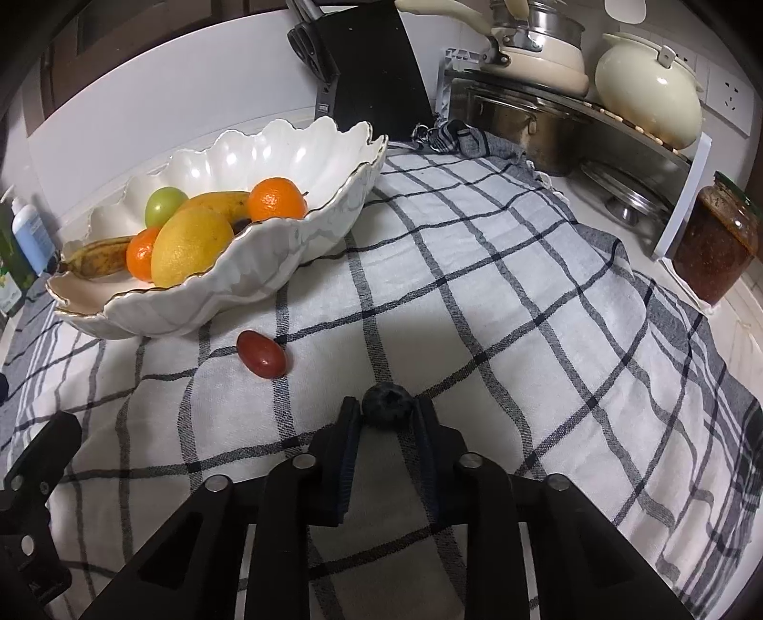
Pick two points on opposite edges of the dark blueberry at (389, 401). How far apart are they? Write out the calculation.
Actual size ≈ 2.0 cm
Endpoints: (378, 429), (396, 384)
Size in pixels = √((396 - 378)² + (429 - 384)²) = 48 px
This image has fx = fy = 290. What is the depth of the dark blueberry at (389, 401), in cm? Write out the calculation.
Depth = focal length · actual size / size in pixels = 290 · 2.0 / 48 = 12.1 cm
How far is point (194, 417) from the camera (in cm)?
12.2
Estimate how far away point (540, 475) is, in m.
0.107
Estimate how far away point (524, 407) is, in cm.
12.9
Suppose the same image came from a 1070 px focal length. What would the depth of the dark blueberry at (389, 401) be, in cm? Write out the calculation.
Depth = focal length · actual size / size in pixels = 1070 · 2.0 / 48 = 44.6 cm
